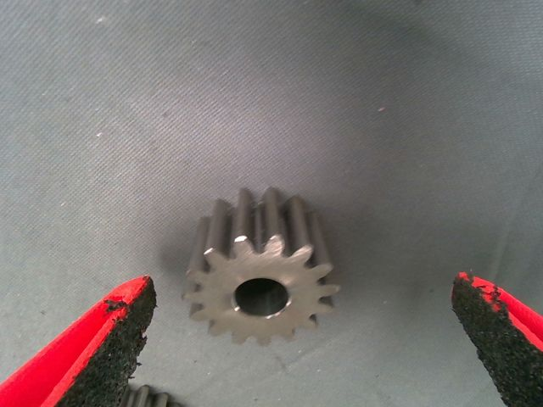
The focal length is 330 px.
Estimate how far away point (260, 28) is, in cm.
7.7
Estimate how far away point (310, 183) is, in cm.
9.9
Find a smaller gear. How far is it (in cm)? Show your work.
Pixel: (261, 267)
Endpoints: (187, 288), (325, 244)
Apparent size = sqrt((325 - 187)^2 + (288 - 244)^2) = 145 px
Real size: about 3.9 cm
Distance from the camera = focal length * real size / apparent size = 330 * 3.9 / 145 = 8.9 cm
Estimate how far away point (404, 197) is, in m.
0.103
